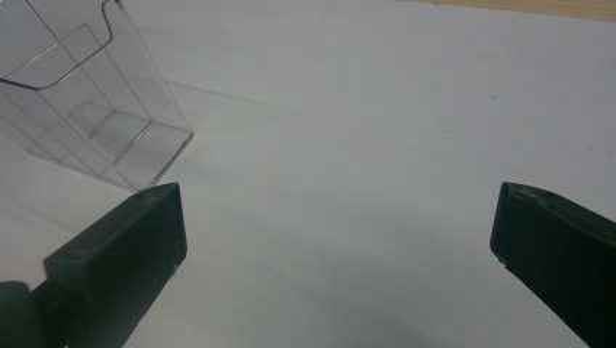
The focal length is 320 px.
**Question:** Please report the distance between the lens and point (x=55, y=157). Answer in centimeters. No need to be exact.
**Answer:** 22

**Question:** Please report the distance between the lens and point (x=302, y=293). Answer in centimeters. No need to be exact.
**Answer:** 16

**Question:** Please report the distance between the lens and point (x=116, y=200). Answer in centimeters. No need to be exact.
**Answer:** 21

